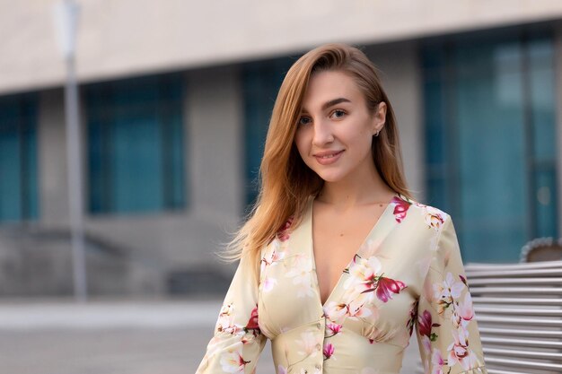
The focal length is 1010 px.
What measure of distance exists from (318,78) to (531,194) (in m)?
16.4

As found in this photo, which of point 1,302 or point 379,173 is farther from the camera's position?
point 1,302

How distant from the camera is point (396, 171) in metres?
2.63

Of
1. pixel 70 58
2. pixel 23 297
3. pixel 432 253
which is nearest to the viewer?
pixel 432 253

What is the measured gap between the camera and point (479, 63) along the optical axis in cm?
1872

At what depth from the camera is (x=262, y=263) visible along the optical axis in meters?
2.58

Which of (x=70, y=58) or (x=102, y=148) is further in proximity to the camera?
(x=102, y=148)

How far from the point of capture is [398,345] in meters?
2.45

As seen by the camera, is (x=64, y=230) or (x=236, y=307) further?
(x=64, y=230)

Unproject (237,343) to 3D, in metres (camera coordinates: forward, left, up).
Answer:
(2.52, 0.11, -0.39)

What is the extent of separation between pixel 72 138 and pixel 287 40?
4505 millimetres

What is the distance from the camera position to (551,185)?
715 inches

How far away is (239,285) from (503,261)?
54.8ft

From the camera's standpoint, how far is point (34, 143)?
2548 centimetres

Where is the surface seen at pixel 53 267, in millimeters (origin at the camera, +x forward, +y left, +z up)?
(22156, 5005, -1777)

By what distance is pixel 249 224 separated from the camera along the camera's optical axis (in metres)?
2.66

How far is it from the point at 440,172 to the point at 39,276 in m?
9.20

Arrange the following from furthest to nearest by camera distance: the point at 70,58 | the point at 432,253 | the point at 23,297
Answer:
the point at 23,297 > the point at 70,58 > the point at 432,253

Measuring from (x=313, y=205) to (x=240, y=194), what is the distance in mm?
19375

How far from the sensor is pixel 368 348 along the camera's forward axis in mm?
2406

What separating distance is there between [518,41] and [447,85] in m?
1.64

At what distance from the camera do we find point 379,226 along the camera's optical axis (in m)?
2.48

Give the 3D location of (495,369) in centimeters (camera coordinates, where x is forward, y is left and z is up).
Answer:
(309, -66, -56)
